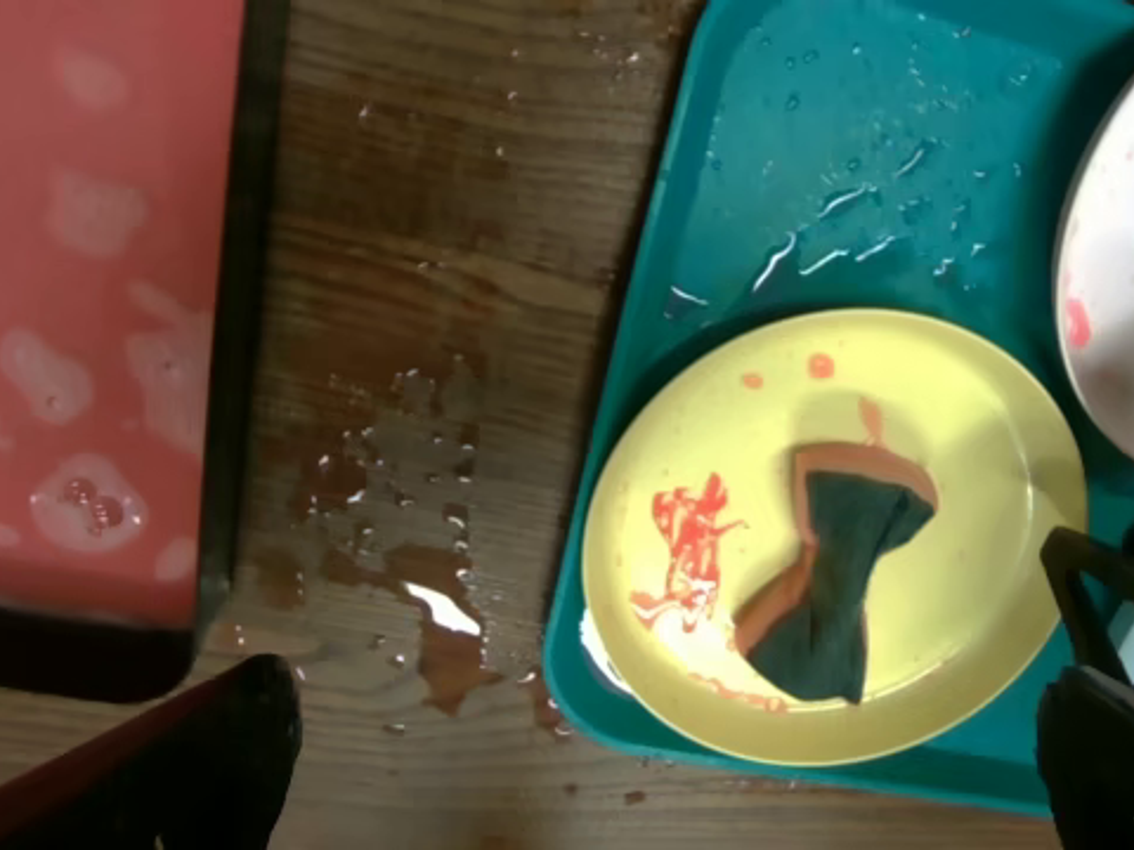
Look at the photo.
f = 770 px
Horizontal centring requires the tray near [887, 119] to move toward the left.
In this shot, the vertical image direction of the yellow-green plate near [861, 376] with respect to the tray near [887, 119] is down.
